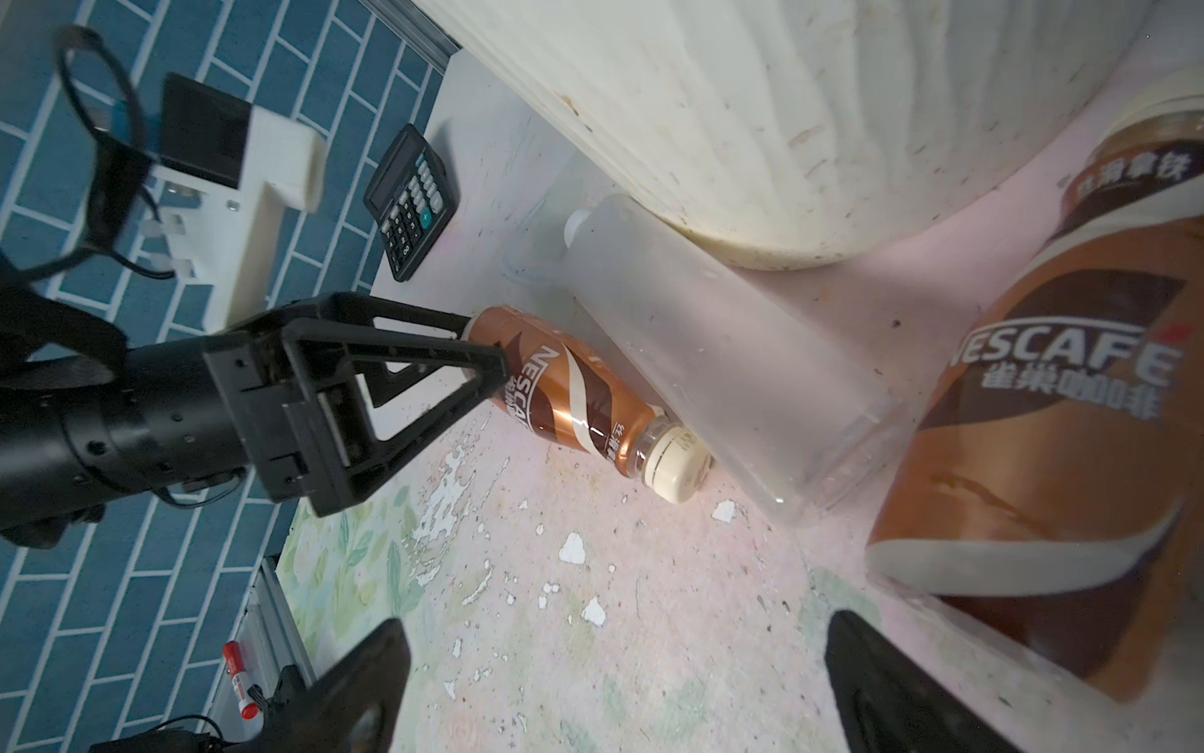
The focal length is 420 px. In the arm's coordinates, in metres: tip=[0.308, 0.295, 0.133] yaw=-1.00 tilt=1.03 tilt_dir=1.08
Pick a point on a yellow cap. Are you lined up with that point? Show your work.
Yellow cap: pixel (675, 469)
Spot straight below the gripper: (784, 605)
Gap right in the image ≈ -0.025 m
Gap up in the image ≈ 0.050 m
Image right, in the arm's axes = (cos(yaw), sin(yaw)) = (cos(-1.00), sin(-1.00)) = (0.540, -0.841)
Image up, in the arm's axes = (-sin(yaw), cos(yaw)) = (0.841, 0.540)
Move = gap right * image right + gap up * image up = -0.025 * (0.540, -0.841) + 0.050 * (0.841, 0.540) = (0.029, 0.048) m
New position = tip + move = (0.308, 0.295) + (0.029, 0.048) = (0.337, 0.343) m
Distance to move = sqrt(0.029^2 + 0.048^2) = 0.056 m
Lined up (within 0.02 m)? 0.056 >= 0.02, so no
